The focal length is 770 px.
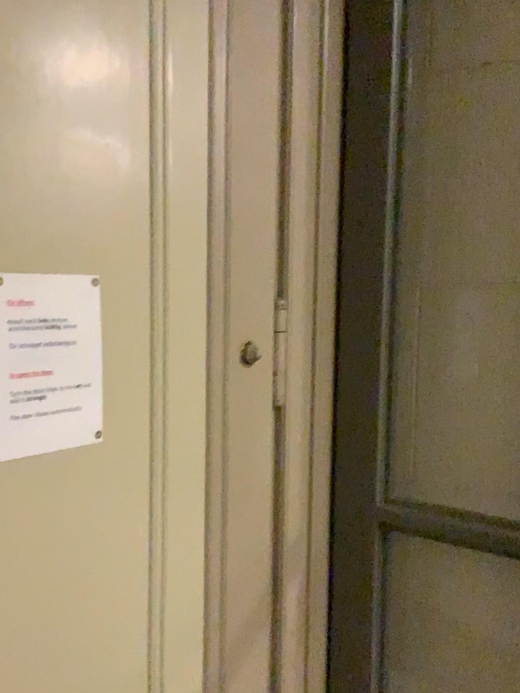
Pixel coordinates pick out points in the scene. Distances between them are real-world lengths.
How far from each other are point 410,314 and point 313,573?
679 millimetres

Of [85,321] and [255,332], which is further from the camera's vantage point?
[255,332]

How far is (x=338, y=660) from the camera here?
1.91 metres

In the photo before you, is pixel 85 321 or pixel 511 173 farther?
pixel 511 173

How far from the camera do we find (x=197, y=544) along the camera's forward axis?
1.55m

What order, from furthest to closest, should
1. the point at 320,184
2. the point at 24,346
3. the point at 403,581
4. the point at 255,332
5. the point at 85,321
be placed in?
the point at 403,581 > the point at 320,184 > the point at 255,332 > the point at 85,321 > the point at 24,346

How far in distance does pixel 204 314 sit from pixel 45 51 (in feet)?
1.79

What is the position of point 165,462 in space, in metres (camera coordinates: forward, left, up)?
(1.46, 0.18, -0.22)

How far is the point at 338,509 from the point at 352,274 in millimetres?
573

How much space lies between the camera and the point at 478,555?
1873 mm

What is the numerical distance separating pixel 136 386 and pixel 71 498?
0.23 m

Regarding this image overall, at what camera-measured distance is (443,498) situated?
1.94 meters

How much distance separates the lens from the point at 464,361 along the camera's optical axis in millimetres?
1899

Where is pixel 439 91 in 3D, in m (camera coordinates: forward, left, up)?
(1.88, -0.44, 0.62)

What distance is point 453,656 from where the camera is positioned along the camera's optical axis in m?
1.94

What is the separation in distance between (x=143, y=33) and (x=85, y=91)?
17cm

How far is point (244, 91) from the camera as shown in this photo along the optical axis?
1.59 m

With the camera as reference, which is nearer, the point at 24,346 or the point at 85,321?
the point at 24,346

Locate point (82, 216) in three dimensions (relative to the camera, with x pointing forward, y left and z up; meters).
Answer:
(1.29, 0.30, 0.22)

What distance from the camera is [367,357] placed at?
71.7 inches

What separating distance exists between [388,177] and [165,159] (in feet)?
1.88

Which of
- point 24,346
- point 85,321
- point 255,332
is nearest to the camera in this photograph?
point 24,346

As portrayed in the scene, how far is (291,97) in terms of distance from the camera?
5.64 feet
